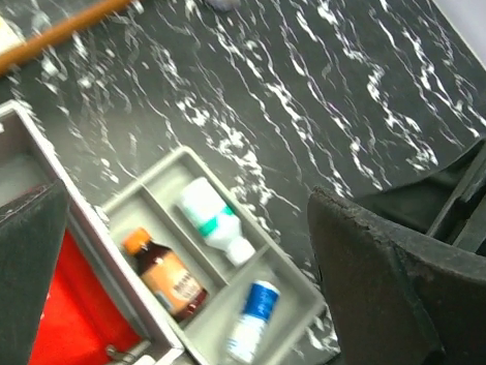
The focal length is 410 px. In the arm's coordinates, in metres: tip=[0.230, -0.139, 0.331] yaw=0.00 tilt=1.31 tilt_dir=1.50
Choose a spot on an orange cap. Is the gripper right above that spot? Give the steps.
Orange cap: pixel (139, 239)
Where the gripper would land: (127, 261)
Offset right in the image: about 0.018 m
Offset up in the image: about 0.033 m
Image right, in the arm's axes = (cos(yaw), sin(yaw)) = (cos(0.00), sin(0.00)) = (1.000, 0.000)
Image up, in the arm's axes = (-sin(yaw), cos(yaw)) = (0.000, 1.000)
Move = offset right * image right + offset up * image up = 0.018 * (1.000, 0.000) + 0.033 * (0.000, 1.000) = (0.018, 0.033) m
New position = tip + move = (0.230, -0.139) + (0.018, 0.033) = (0.248, -0.106) m
Length of the move = sqrt(0.018^2 + 0.033^2) = 0.038 m
Lined up (within 0.02 m)? 0.038 >= 0.02, so no
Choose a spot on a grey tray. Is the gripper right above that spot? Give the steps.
Grey tray: pixel (146, 204)
Where the gripper would land: (127, 261)
Offset right in the image: about 0.028 m
Offset up in the image: about 0.079 m
Image right, in the arm's axes = (cos(yaw), sin(yaw)) = (cos(0.00), sin(0.00)) = (1.000, 0.000)
Image up, in the arm's axes = (-sin(yaw), cos(yaw)) = (0.000, 1.000)
Move = offset right * image right + offset up * image up = 0.028 * (1.000, 0.000) + 0.079 * (0.000, 1.000) = (0.028, 0.079) m
New position = tip + move = (0.230, -0.139) + (0.028, 0.079) = (0.258, -0.060) m
Length of the move = sqrt(0.028^2 + 0.079^2) = 0.084 m
Lined up (within 0.02 m)? 0.084 >= 0.02, so no
